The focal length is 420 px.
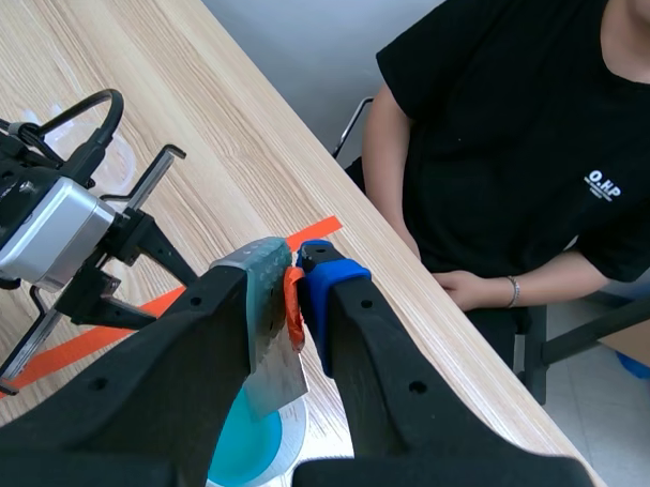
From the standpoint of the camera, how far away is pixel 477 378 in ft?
1.577

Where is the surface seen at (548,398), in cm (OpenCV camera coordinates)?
(76.3, 53.0, 139.9)

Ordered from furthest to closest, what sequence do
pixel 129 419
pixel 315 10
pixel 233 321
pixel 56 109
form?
pixel 315 10
pixel 56 109
pixel 233 321
pixel 129 419

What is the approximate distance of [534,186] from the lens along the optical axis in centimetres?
61.7

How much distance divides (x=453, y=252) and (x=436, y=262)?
3.6 cm

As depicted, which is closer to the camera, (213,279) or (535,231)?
(213,279)

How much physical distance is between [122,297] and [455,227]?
1.636ft

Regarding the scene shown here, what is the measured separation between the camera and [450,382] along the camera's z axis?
466 mm

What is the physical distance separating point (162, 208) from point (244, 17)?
0.548 meters

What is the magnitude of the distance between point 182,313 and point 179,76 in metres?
0.580

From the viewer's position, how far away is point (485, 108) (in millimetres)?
612

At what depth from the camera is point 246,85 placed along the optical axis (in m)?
0.615

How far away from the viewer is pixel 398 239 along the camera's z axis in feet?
1.814

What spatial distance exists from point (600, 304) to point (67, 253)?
1934 mm

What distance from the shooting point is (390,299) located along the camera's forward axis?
0.500 m

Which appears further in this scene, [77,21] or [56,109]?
[77,21]

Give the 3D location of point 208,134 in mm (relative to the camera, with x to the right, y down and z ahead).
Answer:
(-150, -141, 543)

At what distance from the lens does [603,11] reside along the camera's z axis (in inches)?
20.23

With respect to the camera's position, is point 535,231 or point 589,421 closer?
point 535,231

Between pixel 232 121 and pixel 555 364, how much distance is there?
1454 mm

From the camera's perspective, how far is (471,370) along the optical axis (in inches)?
19.06

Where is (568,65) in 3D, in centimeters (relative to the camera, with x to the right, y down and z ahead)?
(32.3, -23.6, 54.5)

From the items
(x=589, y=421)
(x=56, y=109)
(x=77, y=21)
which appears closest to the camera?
(x=56, y=109)
